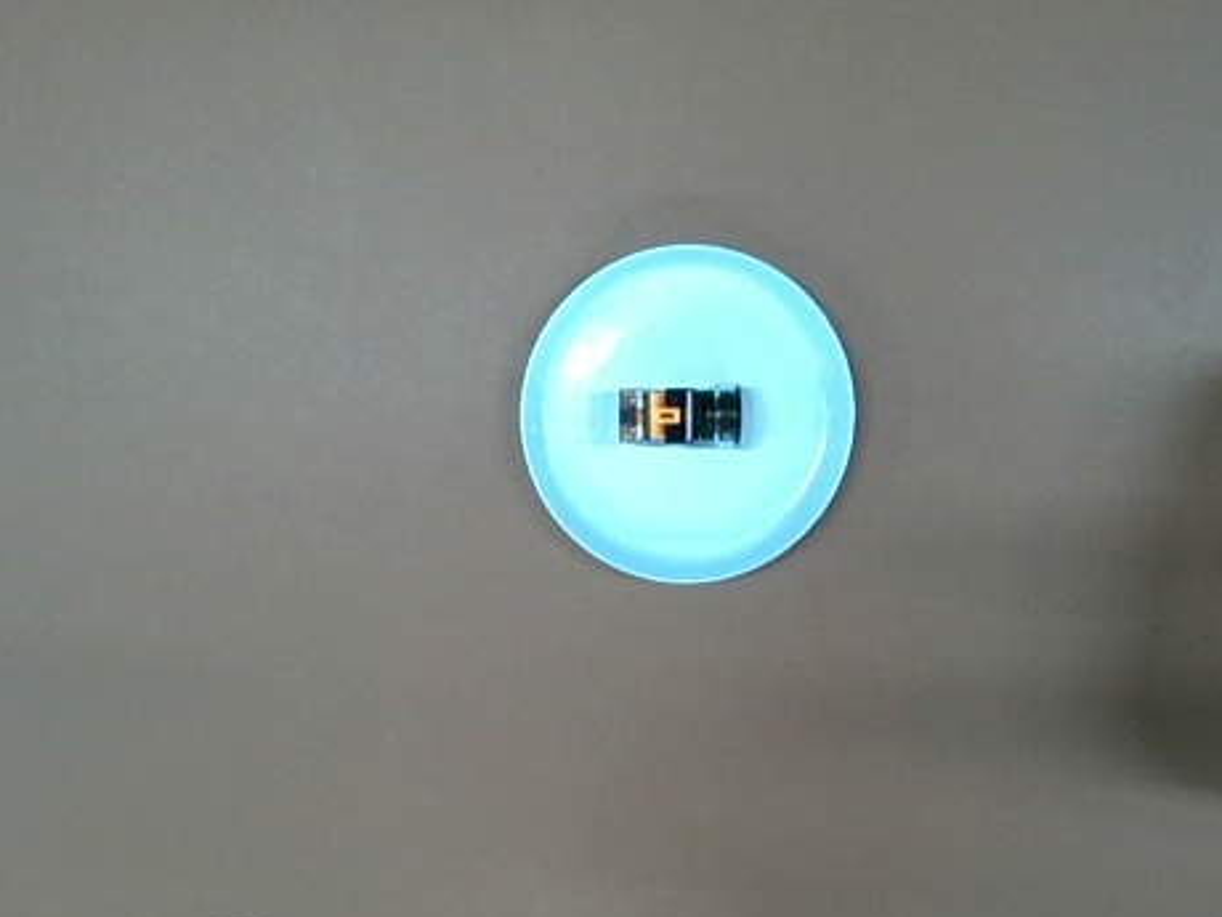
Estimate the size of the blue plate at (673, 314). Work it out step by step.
Actual span: about 18.6 cm
Opposite edges: (688, 245), (688, 583)
Span in pixels = 583 - 245 = 338 px
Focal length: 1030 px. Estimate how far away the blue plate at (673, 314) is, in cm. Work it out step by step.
Distance = focal length * actual span / span in pixels = 1030 * 18.6 / 338 = 56.7 cm
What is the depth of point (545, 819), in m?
0.64
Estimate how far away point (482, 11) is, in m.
0.56
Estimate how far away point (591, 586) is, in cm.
60.9
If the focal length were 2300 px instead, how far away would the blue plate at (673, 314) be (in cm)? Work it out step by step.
Distance = focal length * actual span / span in pixels = 2300 * 18.6 / 338 = 126.6 cm
